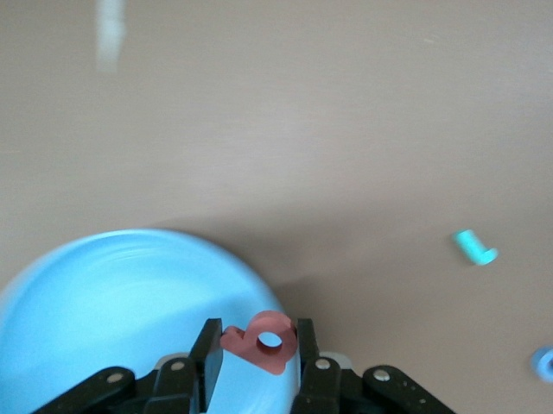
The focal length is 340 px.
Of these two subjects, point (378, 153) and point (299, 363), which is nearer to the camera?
point (299, 363)

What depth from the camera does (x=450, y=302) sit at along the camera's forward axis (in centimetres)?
25.8

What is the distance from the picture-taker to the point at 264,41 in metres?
0.239

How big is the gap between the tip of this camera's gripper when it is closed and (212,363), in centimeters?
2.9

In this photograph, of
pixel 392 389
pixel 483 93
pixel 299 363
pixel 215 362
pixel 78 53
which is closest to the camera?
pixel 392 389

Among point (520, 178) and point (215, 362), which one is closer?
point (215, 362)

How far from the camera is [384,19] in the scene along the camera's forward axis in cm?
24.4

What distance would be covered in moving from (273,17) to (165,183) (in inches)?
5.59

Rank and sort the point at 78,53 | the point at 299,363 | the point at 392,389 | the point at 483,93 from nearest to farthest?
the point at 392,389 → the point at 299,363 → the point at 78,53 → the point at 483,93

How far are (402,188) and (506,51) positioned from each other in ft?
0.431

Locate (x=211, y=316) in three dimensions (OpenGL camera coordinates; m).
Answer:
(-0.049, -0.076, -0.240)

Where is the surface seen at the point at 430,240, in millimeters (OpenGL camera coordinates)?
(116, -23, -255)

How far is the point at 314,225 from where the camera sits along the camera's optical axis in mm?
248

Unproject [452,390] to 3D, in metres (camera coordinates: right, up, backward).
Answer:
(0.136, -0.142, -0.261)

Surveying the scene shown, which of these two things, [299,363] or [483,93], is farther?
[483,93]

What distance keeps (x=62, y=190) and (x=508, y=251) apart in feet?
1.103

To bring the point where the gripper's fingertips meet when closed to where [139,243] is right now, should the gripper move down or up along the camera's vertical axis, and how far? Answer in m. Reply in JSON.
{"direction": "up", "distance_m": 0.040}

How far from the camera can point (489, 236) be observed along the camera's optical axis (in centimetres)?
25.8

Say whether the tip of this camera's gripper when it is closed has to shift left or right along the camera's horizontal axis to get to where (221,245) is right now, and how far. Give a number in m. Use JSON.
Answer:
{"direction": "left", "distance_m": 0.032}

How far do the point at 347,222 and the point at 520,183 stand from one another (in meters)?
0.140

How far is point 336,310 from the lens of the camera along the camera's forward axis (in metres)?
0.252

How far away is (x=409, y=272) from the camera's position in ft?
0.835

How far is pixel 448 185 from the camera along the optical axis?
25.3 centimetres

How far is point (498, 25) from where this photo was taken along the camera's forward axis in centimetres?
25.0

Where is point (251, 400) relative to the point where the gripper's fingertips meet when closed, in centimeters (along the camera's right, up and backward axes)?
(-0.9, -7.6, -7.7)

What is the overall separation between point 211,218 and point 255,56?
12.1cm

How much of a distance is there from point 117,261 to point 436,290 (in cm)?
23.6
